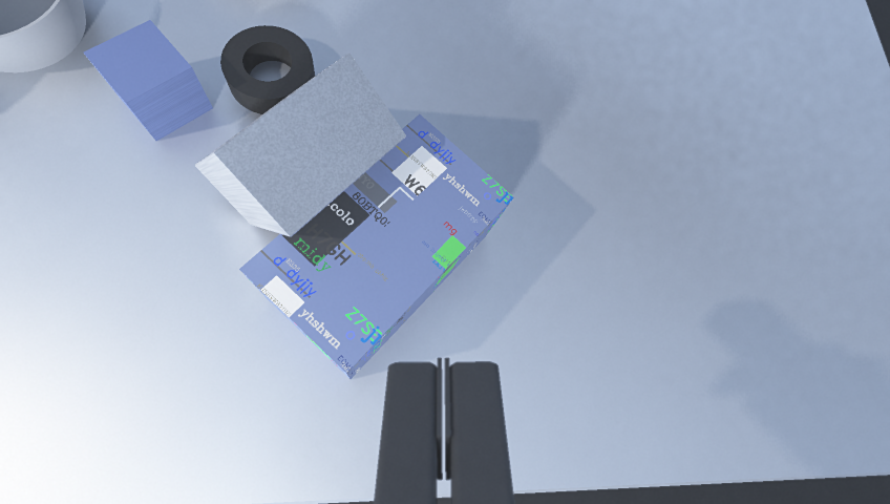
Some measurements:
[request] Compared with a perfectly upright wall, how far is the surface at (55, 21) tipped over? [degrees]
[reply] 4
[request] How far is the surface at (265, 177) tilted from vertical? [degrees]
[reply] 58
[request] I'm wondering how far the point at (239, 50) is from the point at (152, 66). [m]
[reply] 0.06
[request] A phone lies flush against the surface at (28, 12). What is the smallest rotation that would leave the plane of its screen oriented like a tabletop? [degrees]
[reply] 0
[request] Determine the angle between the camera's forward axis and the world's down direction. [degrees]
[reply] 20
